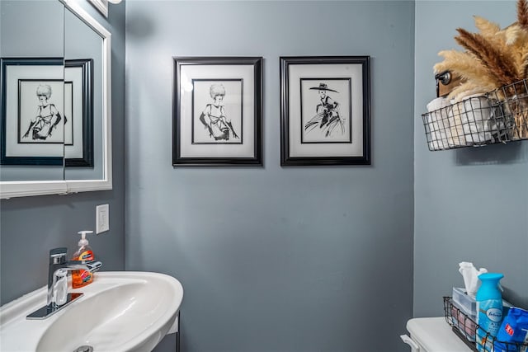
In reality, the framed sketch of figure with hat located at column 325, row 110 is 38.1 cm wide.
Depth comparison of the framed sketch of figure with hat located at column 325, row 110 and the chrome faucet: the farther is the framed sketch of figure with hat.
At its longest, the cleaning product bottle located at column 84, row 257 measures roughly 18.3 cm.
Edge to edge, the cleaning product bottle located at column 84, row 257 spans 6.7 cm.
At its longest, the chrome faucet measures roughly 18.0 cm.
